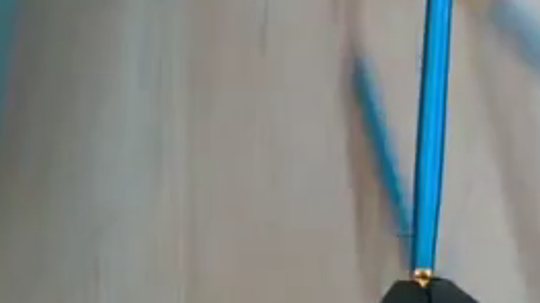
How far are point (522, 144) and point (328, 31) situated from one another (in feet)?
0.243

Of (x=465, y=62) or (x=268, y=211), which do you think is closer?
(x=268, y=211)

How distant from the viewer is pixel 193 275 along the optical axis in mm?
172

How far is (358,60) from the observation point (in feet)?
0.715

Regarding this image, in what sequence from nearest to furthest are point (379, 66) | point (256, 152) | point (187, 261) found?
point (187, 261) → point (256, 152) → point (379, 66)

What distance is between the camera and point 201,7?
222mm

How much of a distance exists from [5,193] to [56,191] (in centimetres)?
1.2

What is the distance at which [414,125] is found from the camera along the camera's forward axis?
0.677ft

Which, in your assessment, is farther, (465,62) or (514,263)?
(465,62)

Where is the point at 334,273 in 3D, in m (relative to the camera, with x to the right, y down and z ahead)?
(0.018, 0.033, 0.176)

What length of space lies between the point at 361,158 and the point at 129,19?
8.4cm

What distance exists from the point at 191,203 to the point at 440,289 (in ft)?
0.319

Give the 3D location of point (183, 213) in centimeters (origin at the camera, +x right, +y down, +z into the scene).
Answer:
(-2.3, 1.7, 18.1)

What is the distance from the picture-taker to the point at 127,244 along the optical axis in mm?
175

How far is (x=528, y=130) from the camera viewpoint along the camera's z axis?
211mm

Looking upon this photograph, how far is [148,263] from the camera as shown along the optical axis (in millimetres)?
172

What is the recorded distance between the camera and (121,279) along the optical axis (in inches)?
6.68
